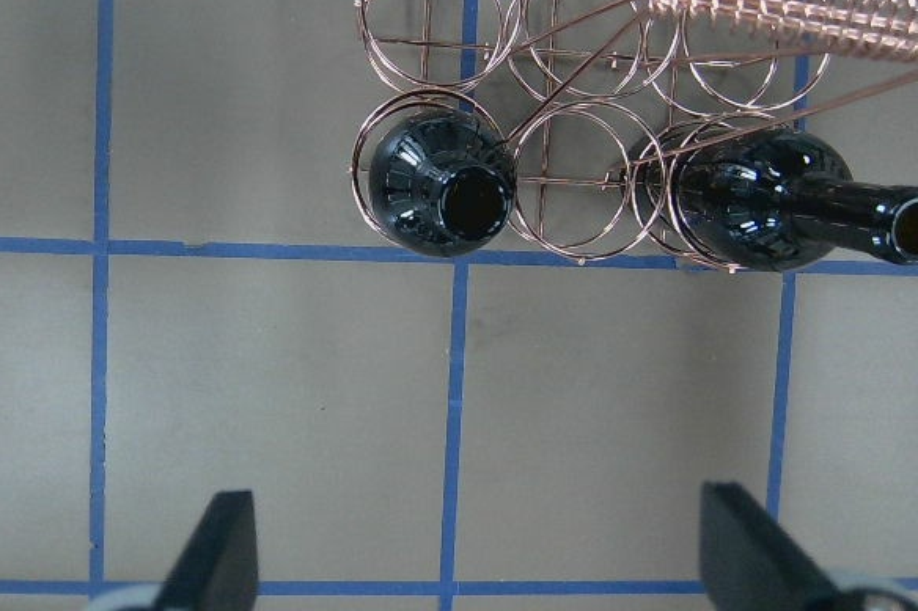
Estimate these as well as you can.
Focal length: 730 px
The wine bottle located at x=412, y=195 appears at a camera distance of 0.320 m.
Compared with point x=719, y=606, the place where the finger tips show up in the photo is higher.
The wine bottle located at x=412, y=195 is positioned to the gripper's left.
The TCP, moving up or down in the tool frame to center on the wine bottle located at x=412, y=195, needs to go 0.060 m up.
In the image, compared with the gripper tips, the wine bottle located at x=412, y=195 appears higher.
